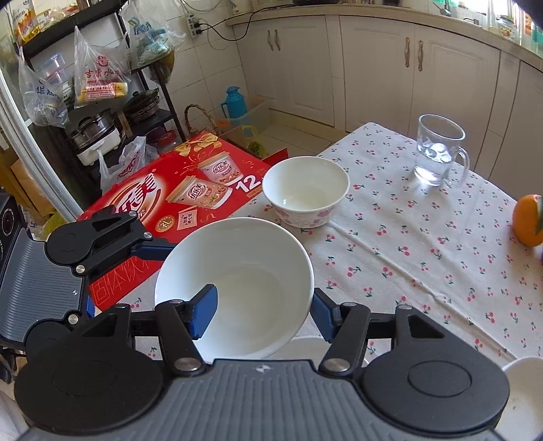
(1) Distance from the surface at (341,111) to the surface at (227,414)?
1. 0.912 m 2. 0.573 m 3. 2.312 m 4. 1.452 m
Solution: 4. 1.452 m
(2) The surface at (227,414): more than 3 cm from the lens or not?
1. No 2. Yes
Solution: 2. Yes
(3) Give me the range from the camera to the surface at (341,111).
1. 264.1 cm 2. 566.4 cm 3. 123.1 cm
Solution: 3. 123.1 cm
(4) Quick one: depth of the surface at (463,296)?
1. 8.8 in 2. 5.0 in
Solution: 1. 8.8 in
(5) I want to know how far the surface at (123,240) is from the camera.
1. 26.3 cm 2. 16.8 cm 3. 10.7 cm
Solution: 2. 16.8 cm
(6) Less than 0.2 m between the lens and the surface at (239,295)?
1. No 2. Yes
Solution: 2. Yes
